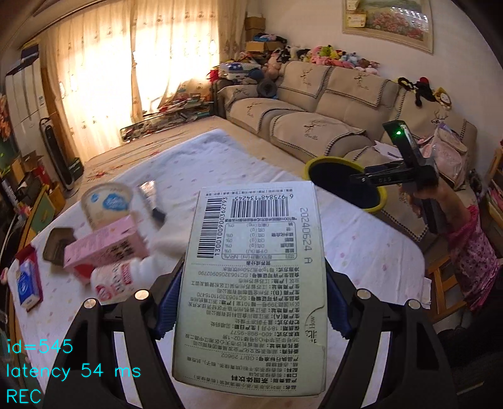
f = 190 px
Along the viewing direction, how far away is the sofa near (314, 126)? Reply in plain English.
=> Depth: 124.0 cm.
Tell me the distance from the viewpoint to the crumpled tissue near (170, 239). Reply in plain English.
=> The camera is 25.8 cm from the crumpled tissue near (170, 239).
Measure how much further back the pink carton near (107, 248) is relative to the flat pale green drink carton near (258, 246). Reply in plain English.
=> Just about 9.1 cm.
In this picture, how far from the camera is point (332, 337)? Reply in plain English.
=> Depth: 16.0 cm.
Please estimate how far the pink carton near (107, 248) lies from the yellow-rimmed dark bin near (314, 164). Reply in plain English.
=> I get 51.2 cm.
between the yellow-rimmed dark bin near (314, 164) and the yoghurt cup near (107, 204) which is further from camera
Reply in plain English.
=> That's the yellow-rimmed dark bin.
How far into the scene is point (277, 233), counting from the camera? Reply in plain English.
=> 10.2 cm from the camera.
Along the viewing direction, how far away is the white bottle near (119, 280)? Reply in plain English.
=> 16.3 cm, roughly.
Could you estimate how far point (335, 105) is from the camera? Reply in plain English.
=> 147.2 cm or so.
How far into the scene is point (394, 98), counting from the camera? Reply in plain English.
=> Estimated at 105.0 cm.
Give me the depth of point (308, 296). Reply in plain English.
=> Roughly 7.7 cm from the viewpoint.
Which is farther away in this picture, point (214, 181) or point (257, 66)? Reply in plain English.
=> Looks like point (257, 66).
